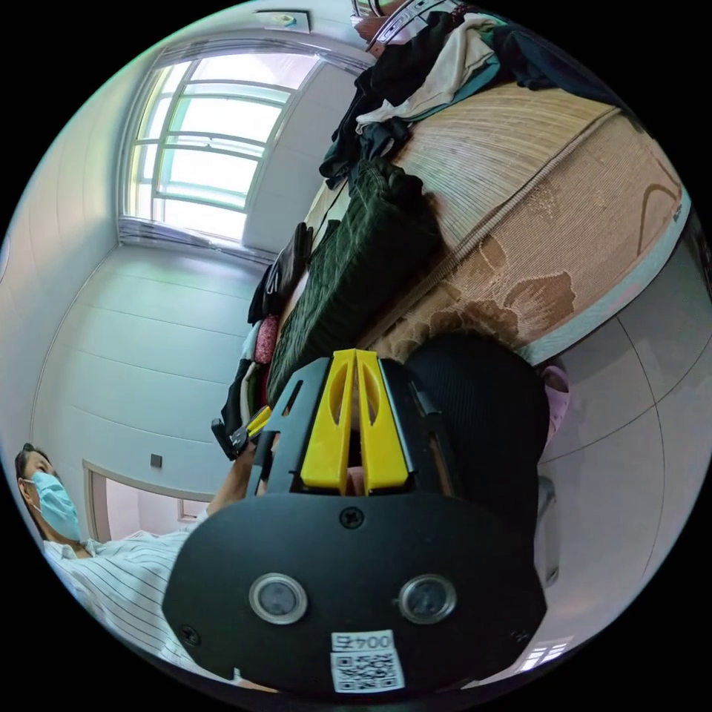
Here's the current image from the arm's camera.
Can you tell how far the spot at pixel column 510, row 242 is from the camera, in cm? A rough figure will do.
Close to 16 cm.
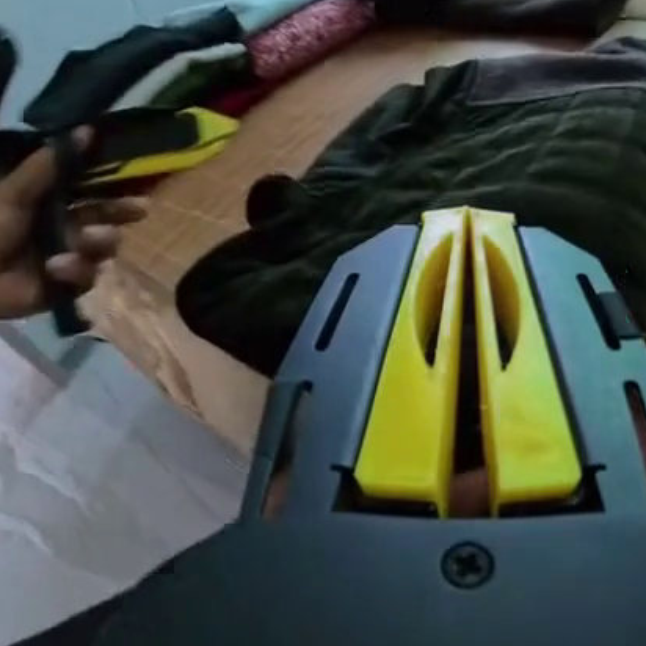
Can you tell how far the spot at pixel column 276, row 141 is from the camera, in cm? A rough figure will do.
Close to 72 cm.
